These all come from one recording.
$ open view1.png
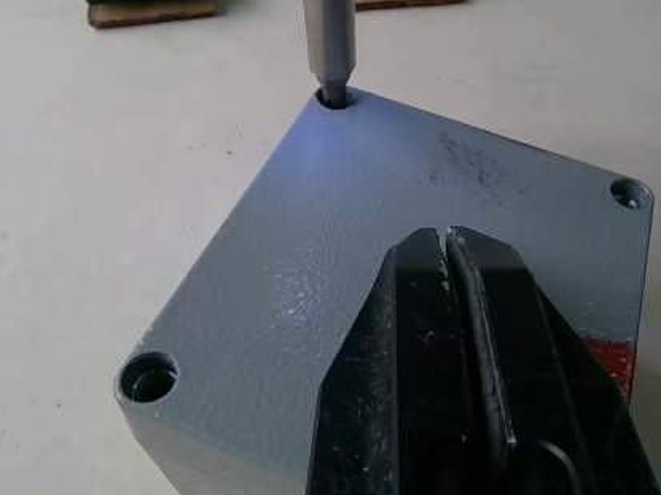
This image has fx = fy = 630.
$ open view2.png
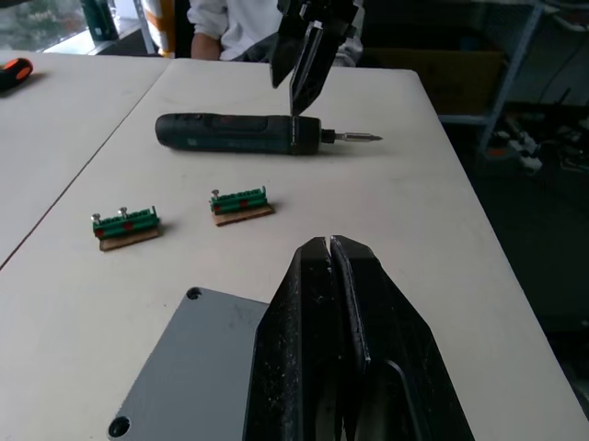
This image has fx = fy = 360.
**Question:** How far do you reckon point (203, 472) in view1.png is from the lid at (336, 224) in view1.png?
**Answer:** About 5 cm, straight-line.

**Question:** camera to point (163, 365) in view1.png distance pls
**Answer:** Maybe 10 cm.

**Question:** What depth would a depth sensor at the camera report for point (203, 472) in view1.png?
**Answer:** Looks like 11 cm.

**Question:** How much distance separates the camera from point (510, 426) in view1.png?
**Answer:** It's about 6 cm away.

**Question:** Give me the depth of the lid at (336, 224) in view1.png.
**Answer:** 11 cm.

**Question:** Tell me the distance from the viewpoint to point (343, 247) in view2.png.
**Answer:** Depth: 8 cm.

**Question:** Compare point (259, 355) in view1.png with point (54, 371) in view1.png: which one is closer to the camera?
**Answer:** Point (259, 355) in view1.png is in front.

